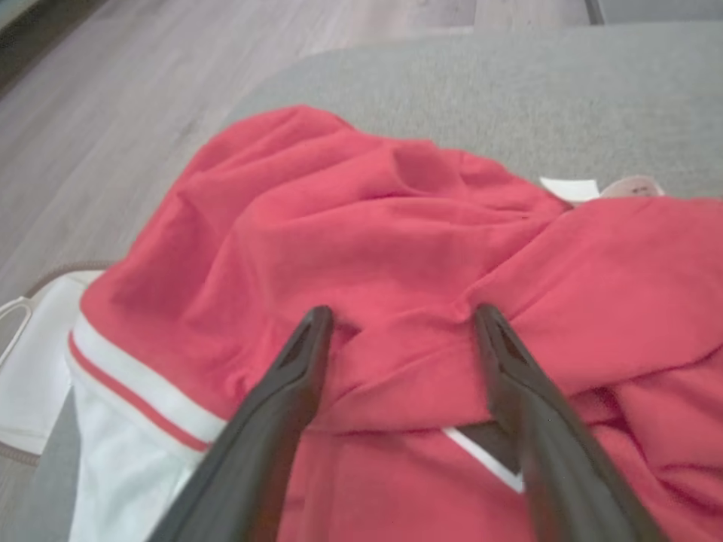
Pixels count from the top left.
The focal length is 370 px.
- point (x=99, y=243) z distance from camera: 75 cm
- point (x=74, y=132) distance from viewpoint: 99 cm
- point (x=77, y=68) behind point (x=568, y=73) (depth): 99 cm
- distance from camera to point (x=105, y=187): 86 cm
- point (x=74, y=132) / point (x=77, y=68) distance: 36 cm
